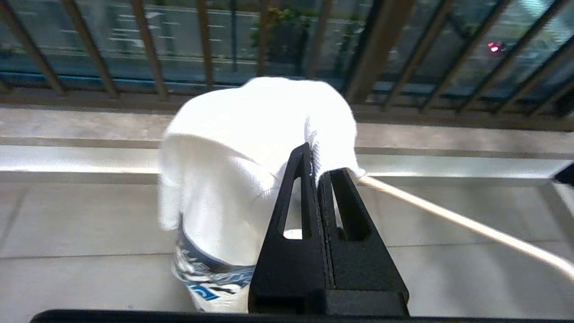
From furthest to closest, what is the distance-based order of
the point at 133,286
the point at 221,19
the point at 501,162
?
the point at 501,162 > the point at 133,286 > the point at 221,19

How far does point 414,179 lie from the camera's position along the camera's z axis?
1.137 m

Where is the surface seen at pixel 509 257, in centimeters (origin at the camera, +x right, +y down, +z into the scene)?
(81.3, 34.1, 106.5)

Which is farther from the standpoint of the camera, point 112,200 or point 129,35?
point 112,200

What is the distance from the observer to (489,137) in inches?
38.67

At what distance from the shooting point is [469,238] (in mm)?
1090

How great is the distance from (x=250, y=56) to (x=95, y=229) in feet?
2.419

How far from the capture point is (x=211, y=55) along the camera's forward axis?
729 millimetres

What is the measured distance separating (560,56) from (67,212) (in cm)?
154.1

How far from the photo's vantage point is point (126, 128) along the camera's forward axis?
82.0 cm

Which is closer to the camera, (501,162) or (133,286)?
(133,286)

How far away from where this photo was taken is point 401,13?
663mm

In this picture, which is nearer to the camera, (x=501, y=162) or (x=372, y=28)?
(x=372, y=28)

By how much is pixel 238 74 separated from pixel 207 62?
0.101m

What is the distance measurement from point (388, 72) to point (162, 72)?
621mm

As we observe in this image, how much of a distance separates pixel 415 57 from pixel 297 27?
0.312m

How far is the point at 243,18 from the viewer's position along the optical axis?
26.42 inches

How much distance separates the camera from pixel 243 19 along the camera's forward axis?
67.3 centimetres

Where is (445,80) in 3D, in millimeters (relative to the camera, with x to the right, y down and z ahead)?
(441, -236, 815)

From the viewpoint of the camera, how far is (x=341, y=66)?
2.728 ft

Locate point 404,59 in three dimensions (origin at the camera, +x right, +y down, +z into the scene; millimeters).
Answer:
(313, -284, 787)

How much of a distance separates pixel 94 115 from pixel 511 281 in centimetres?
145.7

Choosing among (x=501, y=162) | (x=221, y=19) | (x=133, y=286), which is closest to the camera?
(x=221, y=19)
